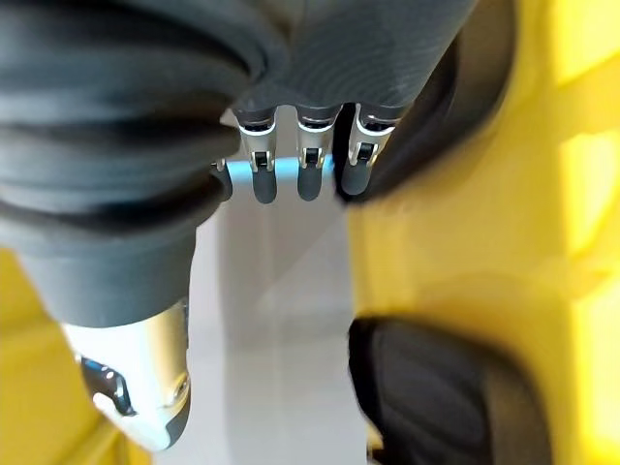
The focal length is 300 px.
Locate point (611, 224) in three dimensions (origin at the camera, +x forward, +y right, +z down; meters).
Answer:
(0.146, 0.152, -0.011)

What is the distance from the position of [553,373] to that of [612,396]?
0.027 m

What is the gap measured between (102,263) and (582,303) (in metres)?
0.213

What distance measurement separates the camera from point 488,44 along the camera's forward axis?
0.581ft

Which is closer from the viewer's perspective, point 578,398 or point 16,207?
point 16,207

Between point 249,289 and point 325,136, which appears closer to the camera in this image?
point 325,136

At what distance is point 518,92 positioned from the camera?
0.186m

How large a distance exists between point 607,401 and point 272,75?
8.43 inches

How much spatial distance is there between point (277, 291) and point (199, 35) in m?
0.534

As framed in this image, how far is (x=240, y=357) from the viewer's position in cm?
56.8

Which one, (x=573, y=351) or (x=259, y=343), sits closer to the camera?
(x=573, y=351)

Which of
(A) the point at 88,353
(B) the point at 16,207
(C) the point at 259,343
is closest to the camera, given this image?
(B) the point at 16,207

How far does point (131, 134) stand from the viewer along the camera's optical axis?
1.98 inches

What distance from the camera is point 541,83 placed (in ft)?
0.571

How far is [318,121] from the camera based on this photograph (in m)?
0.129

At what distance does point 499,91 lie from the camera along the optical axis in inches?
7.49

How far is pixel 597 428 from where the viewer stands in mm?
153

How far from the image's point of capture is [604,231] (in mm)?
148

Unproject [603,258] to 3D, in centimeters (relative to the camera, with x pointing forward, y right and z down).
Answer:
(14.9, 15.1, 0.5)

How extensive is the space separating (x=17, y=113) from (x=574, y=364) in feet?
0.781

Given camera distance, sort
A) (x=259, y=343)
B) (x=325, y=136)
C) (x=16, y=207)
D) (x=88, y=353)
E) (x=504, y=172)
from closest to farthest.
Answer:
(x=16, y=207) < (x=88, y=353) < (x=325, y=136) < (x=504, y=172) < (x=259, y=343)

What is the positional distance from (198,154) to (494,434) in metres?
0.232

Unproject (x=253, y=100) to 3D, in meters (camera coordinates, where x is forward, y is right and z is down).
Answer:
(0.098, -0.013, -0.047)
